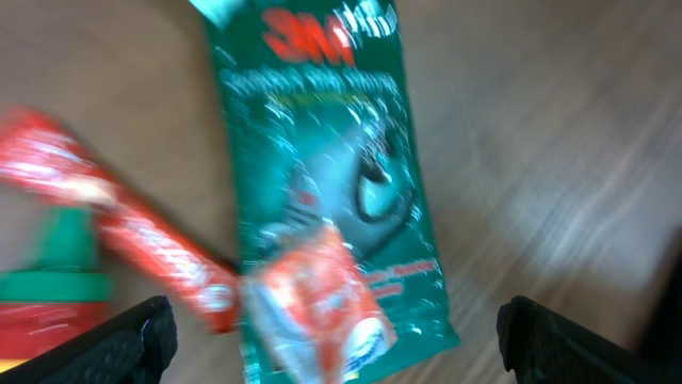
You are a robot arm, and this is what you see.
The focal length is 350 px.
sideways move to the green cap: 117mm to the left.
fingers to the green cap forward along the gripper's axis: 41mm.
